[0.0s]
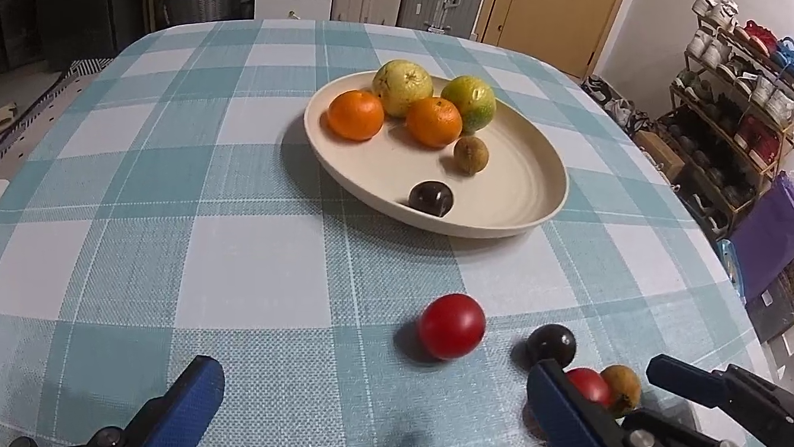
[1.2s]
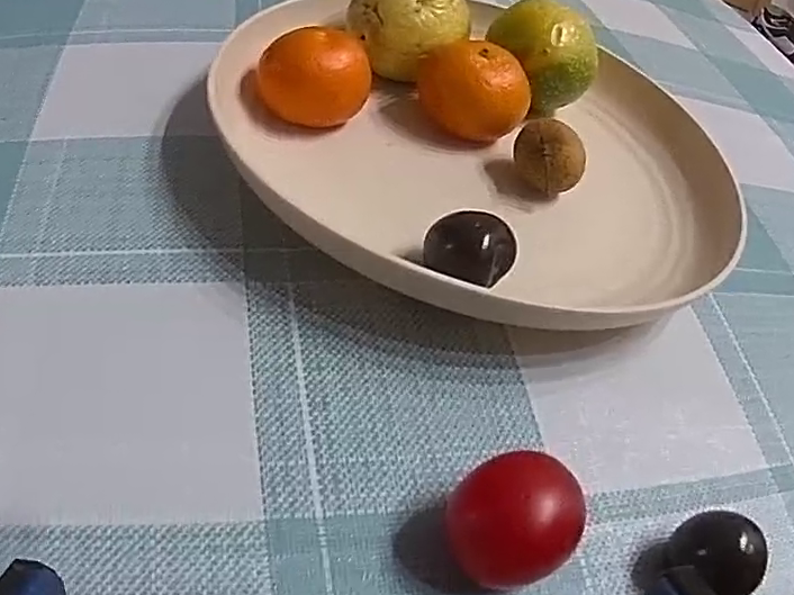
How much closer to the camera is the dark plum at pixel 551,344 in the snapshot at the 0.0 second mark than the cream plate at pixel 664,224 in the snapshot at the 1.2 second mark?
82 mm.
